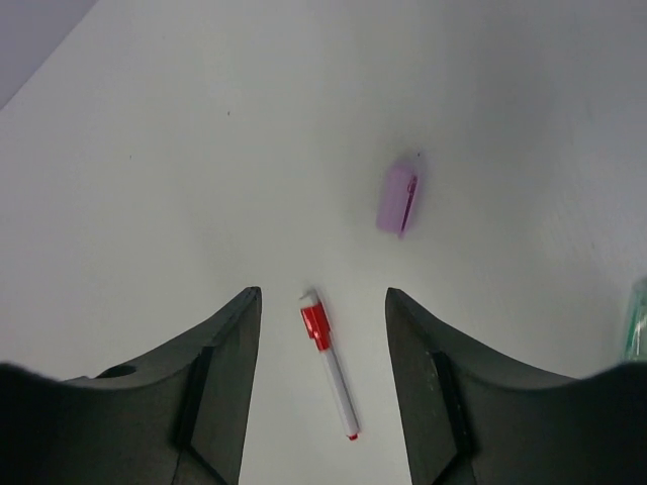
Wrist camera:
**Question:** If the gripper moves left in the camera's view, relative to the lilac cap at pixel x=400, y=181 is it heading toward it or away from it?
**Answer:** Away from it

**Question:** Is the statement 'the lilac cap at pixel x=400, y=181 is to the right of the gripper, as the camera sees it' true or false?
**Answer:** True

